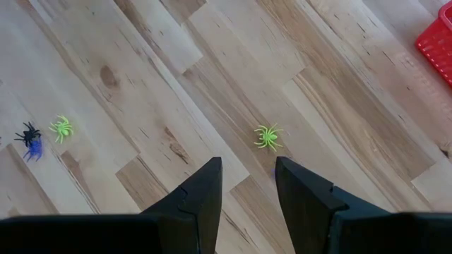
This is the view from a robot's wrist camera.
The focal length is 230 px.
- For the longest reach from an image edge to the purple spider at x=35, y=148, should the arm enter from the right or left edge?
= right
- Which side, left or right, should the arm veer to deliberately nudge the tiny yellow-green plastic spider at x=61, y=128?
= left
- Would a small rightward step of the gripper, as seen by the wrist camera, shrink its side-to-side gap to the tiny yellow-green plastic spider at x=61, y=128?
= no
